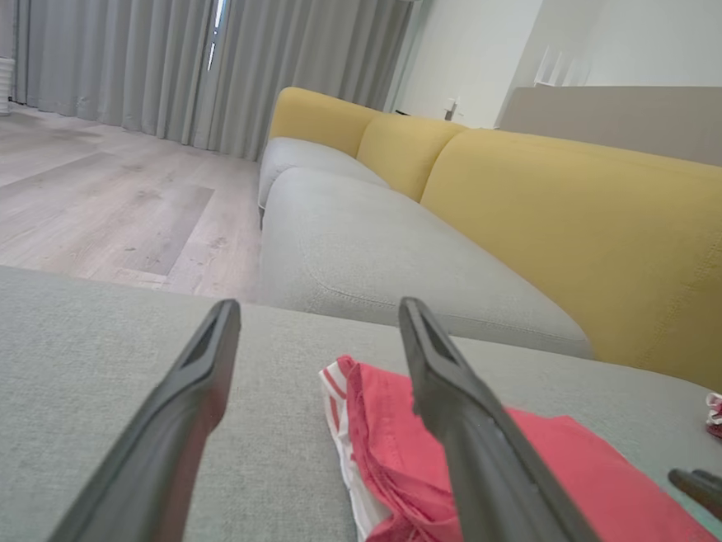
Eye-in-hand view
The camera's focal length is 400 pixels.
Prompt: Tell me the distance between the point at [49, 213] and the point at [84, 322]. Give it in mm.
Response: Around 1345 millimetres, point to point.

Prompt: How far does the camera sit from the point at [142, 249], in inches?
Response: Depth: 49.5 inches.

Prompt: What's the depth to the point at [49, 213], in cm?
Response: The camera is 127.6 centimetres from the point at [49, 213].

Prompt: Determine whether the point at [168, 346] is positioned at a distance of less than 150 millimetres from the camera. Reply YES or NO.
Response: NO.

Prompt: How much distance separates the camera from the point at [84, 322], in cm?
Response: About 28.2 centimetres.

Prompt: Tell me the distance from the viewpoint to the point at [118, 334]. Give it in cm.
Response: 28.0 centimetres, roughly.

